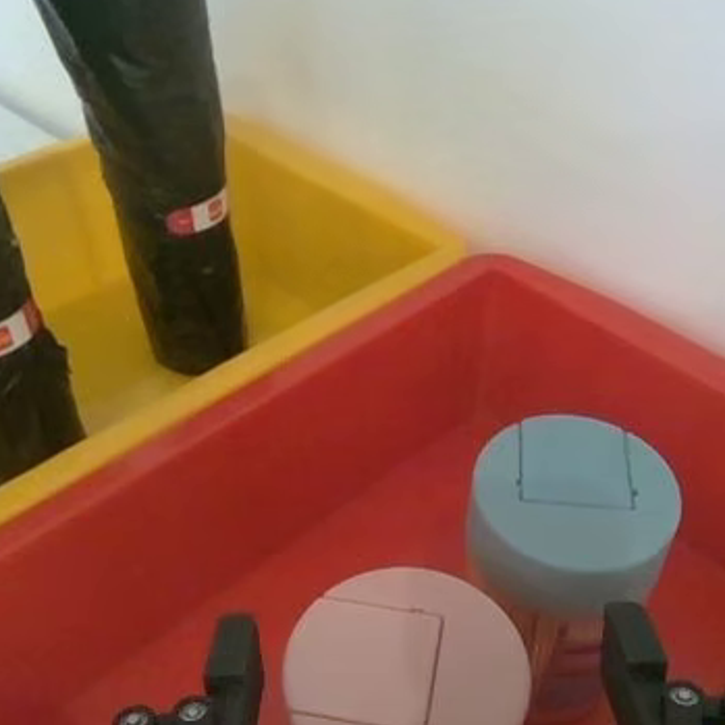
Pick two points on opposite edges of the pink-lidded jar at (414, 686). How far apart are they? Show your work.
Real size ≈ 4.7 cm
Edges: (286, 701), (529, 673)
Size in the image = √((529 − 286)² + (701 − 673)²) = 245 px
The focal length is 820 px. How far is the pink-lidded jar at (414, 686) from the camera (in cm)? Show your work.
Depth = focal length × real size / size in the image = 820 × 4.7 / 245 = 15.7 cm
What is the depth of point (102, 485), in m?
0.211
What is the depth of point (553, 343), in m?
0.279
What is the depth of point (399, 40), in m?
0.297
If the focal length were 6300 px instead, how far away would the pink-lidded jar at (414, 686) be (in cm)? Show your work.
Depth = focal length × real size / size in the image = 6300 × 4.7 / 245 = 120.9 cm
